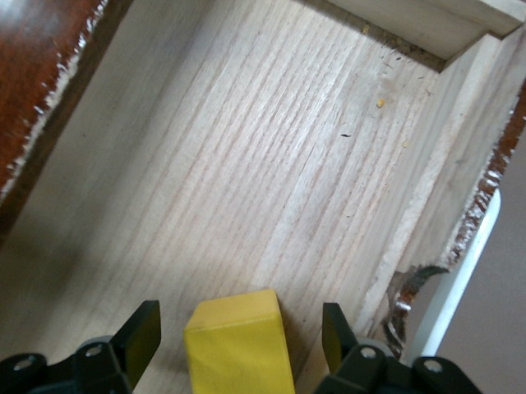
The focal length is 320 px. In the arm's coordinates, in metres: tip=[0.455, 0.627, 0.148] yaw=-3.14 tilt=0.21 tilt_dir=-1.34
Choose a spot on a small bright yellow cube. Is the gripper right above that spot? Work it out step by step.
Small bright yellow cube: pixel (238, 345)
Where the gripper would land: (245, 310)
Offset right in the picture ≈ -0.003 m
Offset up in the picture ≈ -0.016 m
Picture right, in the arm's axes = (cos(yaw), sin(yaw)) = (cos(-3.14), sin(-3.14)) = (-1.000, -0.002)
Picture up, in the arm's axes = (-sin(yaw), cos(yaw)) = (0.002, -1.000)
Move = offset right · picture right + offset up · picture up = -0.003 · (-1.000, -0.002) + (-0.016) · (0.002, -1.000) = (0.003, 0.016) m
Target = tip + move = (0.455, 0.627) + (0.003, 0.016) = (0.458, 0.643) m
Length of the move = √(0.003² + 0.016²) = 0.016 m
Lined up (within 0.02 m)? 0.016 < 0.02, so yes
